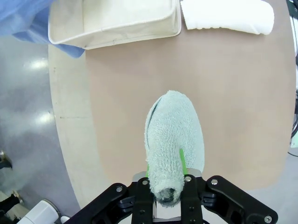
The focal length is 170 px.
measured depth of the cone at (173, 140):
14.0 centimeters
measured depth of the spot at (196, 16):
29.8 centimeters
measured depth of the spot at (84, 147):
159.4 centimeters
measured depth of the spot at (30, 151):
190.0 centimeters
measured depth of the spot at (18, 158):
204.1 centimeters
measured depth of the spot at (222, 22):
29.4 centimeters
